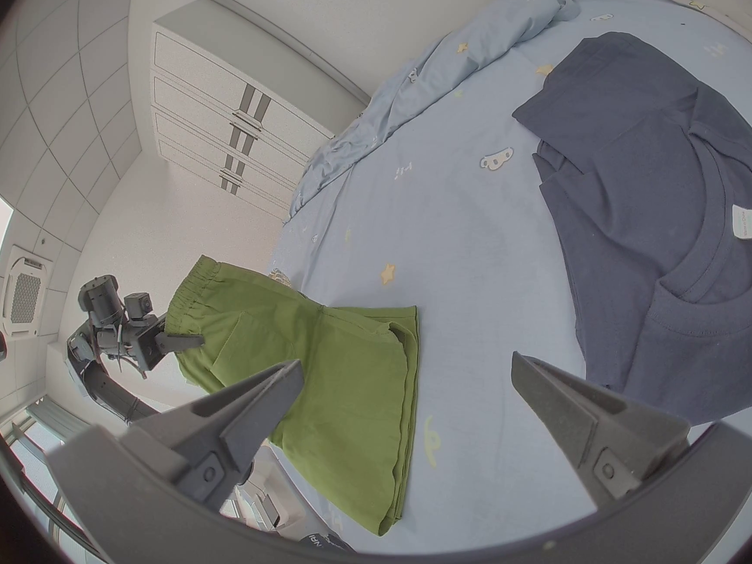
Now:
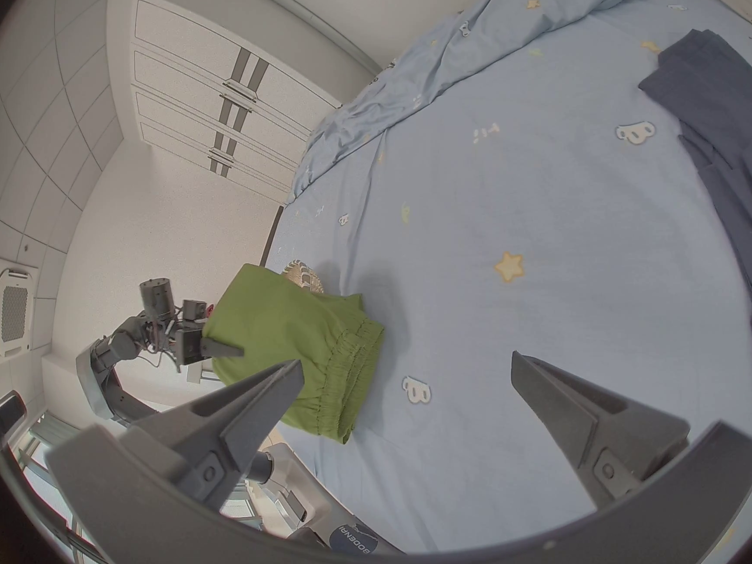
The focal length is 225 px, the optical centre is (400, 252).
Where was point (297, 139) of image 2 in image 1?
[297, 165]
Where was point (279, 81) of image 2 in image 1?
[281, 114]
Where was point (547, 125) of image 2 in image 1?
[439, 162]
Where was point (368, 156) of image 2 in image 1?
[339, 187]
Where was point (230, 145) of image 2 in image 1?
[239, 167]
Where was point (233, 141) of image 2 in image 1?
[241, 164]
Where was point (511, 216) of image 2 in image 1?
[397, 236]
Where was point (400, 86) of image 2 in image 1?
[364, 128]
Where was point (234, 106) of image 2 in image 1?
[242, 133]
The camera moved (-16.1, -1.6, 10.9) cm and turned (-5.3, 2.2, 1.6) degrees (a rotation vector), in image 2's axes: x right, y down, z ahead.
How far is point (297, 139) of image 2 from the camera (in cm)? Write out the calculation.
Same point in image 1: (297, 165)
Lens distortion: too large to triangulate
Depth: about 139.2 cm
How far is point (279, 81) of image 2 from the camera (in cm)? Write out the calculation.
Same point in image 1: (281, 114)
Lens distortion: too large to triangulate
Depth: about 96.2 cm
